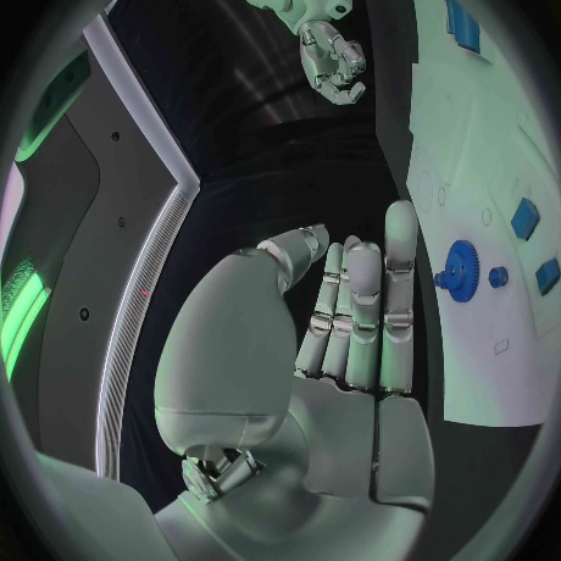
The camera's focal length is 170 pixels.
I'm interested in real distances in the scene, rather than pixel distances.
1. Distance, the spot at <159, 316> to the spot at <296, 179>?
134.8 centimeters
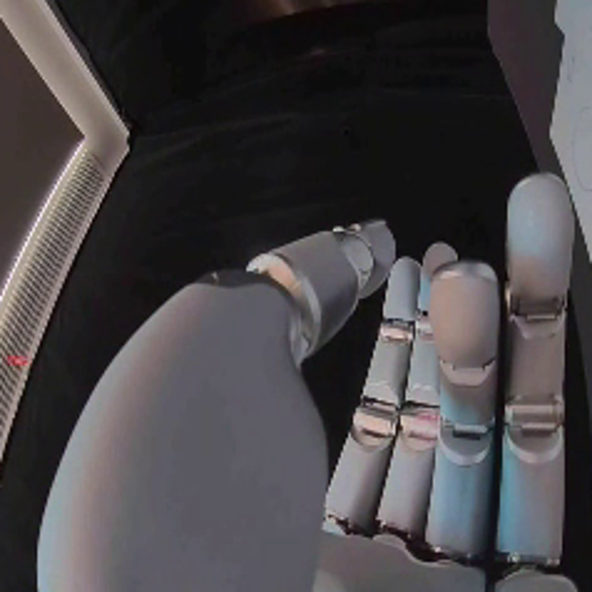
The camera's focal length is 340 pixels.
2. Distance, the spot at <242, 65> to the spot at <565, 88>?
130.8 centimeters
